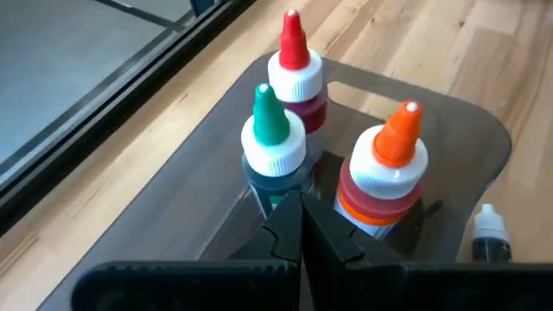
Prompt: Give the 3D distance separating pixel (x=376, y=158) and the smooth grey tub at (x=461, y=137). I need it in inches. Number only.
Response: 5.7

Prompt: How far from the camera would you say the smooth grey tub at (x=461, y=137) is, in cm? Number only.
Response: 21.9

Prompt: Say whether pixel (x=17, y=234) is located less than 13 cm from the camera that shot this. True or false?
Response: false

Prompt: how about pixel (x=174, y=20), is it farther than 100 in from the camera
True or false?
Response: false

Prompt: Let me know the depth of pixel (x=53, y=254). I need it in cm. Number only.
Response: 20.3

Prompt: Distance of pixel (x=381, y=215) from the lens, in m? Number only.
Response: 0.129

